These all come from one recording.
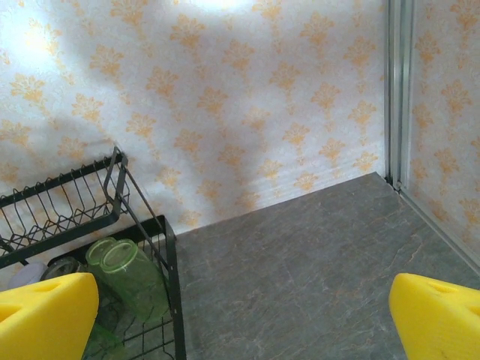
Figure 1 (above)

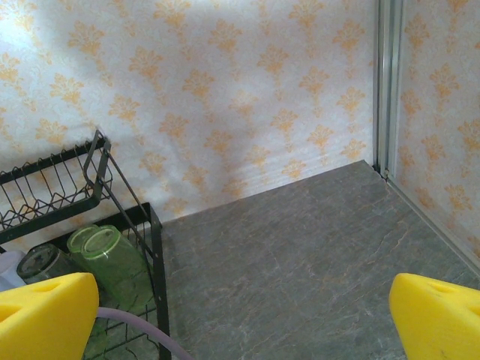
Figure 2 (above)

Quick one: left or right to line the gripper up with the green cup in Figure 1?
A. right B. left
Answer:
B. left
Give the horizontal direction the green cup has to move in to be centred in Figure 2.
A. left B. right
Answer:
B. right
